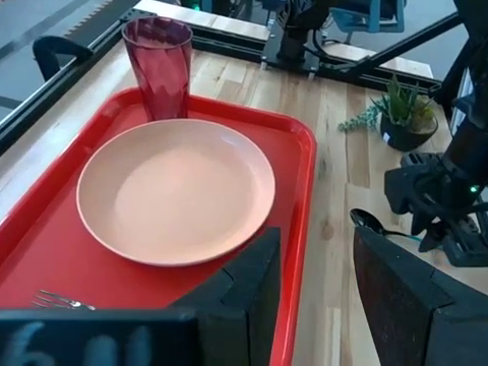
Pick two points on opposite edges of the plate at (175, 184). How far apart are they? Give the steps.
Physical size: about 24.5 cm
Edge pixels: (77, 192), (273, 192)
Size in the image = 273 - 77 = 196 px
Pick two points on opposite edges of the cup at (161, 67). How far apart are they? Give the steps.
Physical size: about 7.6 cm
Edge pixels: (133, 70), (189, 65)
Size in the image = sqrt((189 - 133)^2 + (70 - 65)^2) = 56 px
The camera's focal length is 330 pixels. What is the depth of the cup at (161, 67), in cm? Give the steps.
Depth = focal length * physical size / size in the image = 330 * 7.6 / 56 = 44.8 cm
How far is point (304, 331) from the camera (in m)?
0.378
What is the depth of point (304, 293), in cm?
40.8
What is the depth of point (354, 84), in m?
0.742
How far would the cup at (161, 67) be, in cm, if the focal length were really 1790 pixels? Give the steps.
Depth = focal length * physical size / size in the image = 1790 * 7.6 / 56 = 242.9 cm
